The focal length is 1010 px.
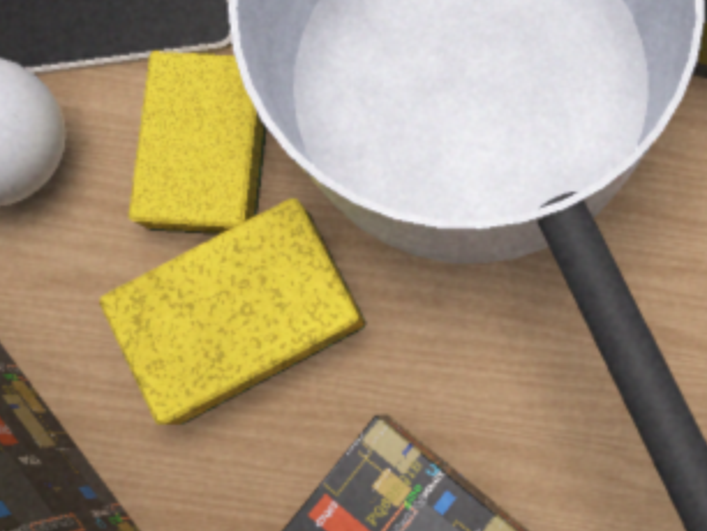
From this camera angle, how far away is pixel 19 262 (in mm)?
549

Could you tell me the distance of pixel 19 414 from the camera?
0.496 meters

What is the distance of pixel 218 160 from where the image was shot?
0.514 m

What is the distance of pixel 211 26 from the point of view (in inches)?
21.51

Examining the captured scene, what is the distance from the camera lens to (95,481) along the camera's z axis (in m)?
0.516

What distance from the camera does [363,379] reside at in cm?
51.6

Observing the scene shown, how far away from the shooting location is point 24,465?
46.0 centimetres

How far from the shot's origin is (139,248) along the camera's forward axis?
0.542 m
